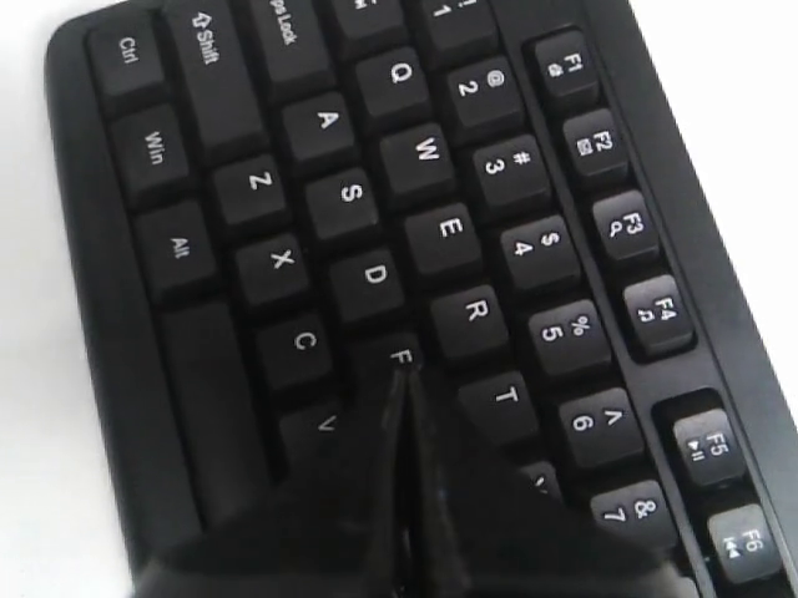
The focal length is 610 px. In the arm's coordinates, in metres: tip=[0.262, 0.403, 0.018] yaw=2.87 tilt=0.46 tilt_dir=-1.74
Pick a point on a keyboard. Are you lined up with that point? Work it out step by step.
Keyboard: at (319, 193)
Where the gripper would land: (406, 437)
Gap right in the image: about -0.021 m
Gap up in the image: about 0.053 m
Image right, in the arm's axes = (cos(yaw), sin(yaw)) = (cos(2.87), sin(2.87)) = (-0.963, 0.268)
Image up, in the arm's axes = (-sin(yaw), cos(yaw)) = (-0.268, -0.963)
Move = gap right * image right + gap up * image up = -0.021 * (-0.963, 0.268) + 0.053 * (-0.268, -0.963) = (0.006, -0.057) m
New position = tip + move = (0.262, 0.403) + (0.006, -0.057) = (0.268, 0.346) m
Distance to move = sqrt(0.006^2 + (-0.057)^2) = 0.057 m
Lined up (within 0.02 m)? 0.057 >= 0.02, so no
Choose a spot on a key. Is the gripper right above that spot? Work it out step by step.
Key: at (220, 92)
Where the gripper would land: (406, 437)
Gap right in the image: about -0.045 m
Gap up in the image: about 0.077 m
Image right, in the arm's axes = (cos(yaw), sin(yaw)) = (cos(2.87), sin(2.87)) = (-0.963, 0.268)
Image up, in the arm's axes = (-sin(yaw), cos(yaw)) = (-0.268, -0.963)
Move = gap right * image right + gap up * image up = -0.045 * (-0.963, 0.268) + 0.077 * (-0.268, -0.963) = (0.023, -0.086) m
New position = tip + move = (0.262, 0.403) + (0.023, -0.086) = (0.285, 0.317) m
Distance to move = sqrt(0.023^2 + (-0.086)^2) = 0.089 m
Lined up (within 0.02 m)? 0.089 >= 0.02, so no
